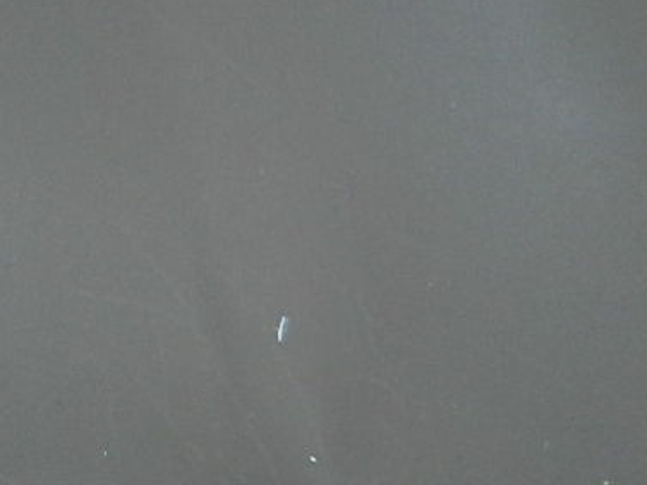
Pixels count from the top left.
From this vantage point, how far off is the spot at (96,372)? Report lengths in centimetres. A rough figure will do. Digits only.
22
Depth of the spot at (611,98) from the viewer? Report lengths in centimetres. A rough figure will do. Digits only.
24
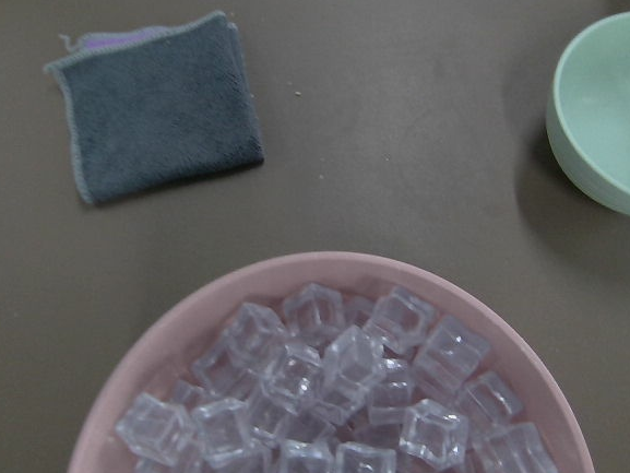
From this vantage point, how far off is the spot at (125,317)? Report lengths in centimetres. A rough figure will do. Digits only.
31
Depth of the spot at (194,79) from the viewer? Report lengths in centimetres. A rough figure will do. Digits only.
35
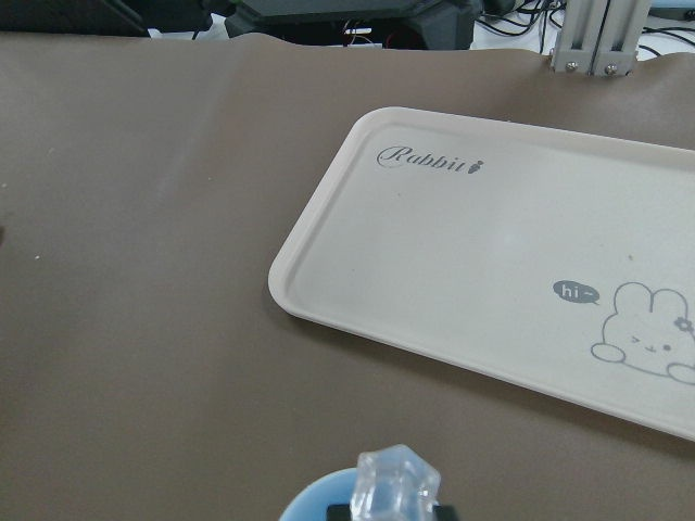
From this vantage point, how far off is the spot at (501,329)? Report lengths in centimetres. A rough figure will do. Digits only.
32
Depth of the spot at (348,465) from the viewer? Report lengths in centimetres. A rough figure will do. Digits only.
29
